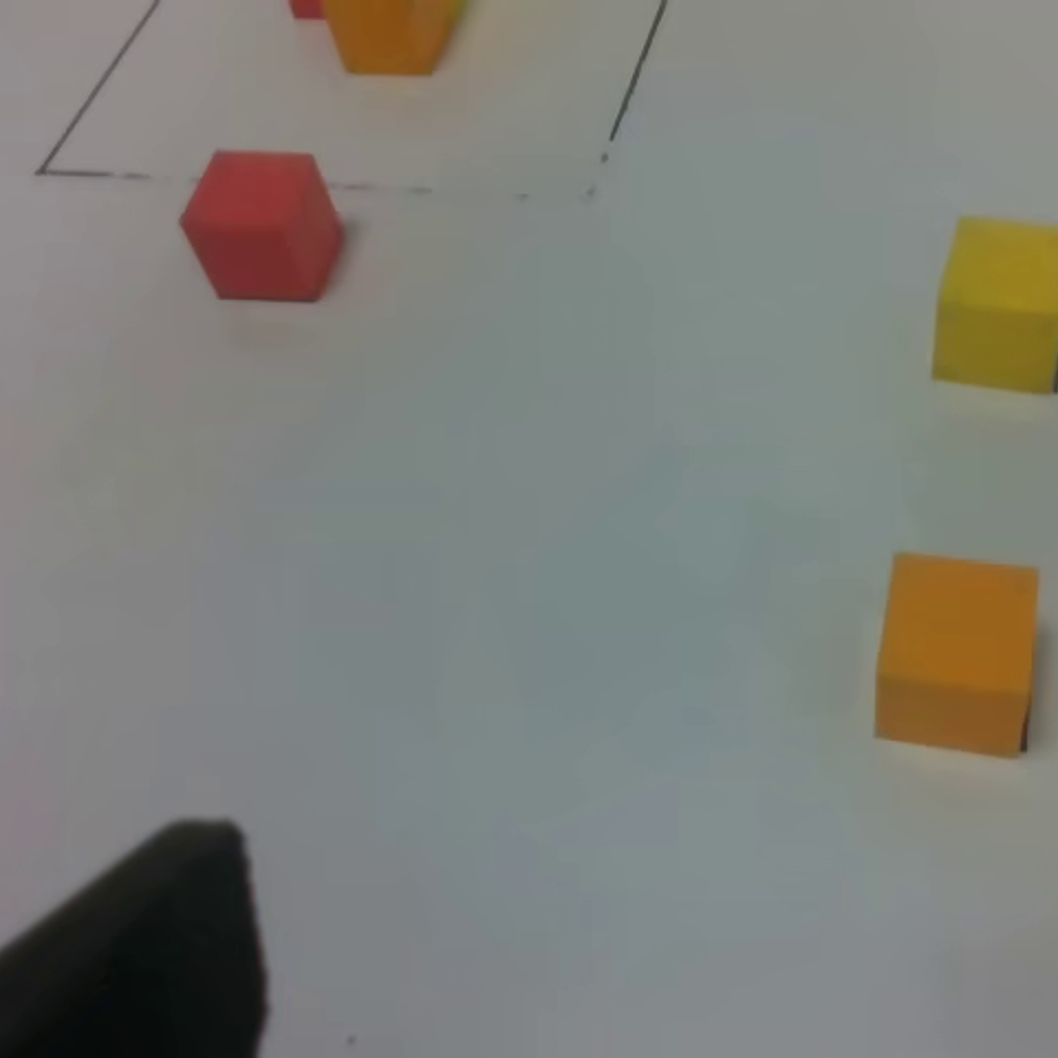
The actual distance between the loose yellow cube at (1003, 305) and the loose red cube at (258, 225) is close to 25.0 centimeters.
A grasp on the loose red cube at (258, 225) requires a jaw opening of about 6.1 centimeters.
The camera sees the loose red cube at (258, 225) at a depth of 45.6 centimeters.
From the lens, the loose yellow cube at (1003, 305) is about 41.9 centimeters away.
